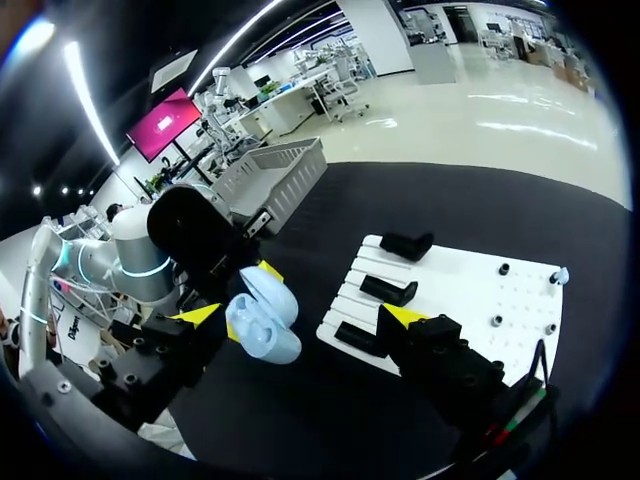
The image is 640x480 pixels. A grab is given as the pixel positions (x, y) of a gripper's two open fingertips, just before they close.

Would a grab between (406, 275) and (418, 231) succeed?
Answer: Yes

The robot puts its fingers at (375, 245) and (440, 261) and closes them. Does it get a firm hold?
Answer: Yes

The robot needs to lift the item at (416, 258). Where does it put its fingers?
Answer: [[402, 267], [412, 235]]

